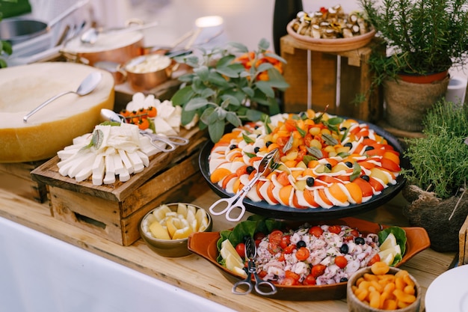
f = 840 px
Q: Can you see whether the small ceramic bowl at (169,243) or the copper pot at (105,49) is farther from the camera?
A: the copper pot
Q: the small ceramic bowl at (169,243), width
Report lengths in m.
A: approximately 0.157 metres
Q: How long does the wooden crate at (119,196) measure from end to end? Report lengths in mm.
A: approximately 364 millimetres
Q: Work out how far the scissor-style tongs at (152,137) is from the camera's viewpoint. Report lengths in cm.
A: approximately 203.5 centimetres
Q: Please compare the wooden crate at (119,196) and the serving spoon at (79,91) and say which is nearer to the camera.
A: the wooden crate
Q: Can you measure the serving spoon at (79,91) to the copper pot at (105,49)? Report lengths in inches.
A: approximately 12.6 inches
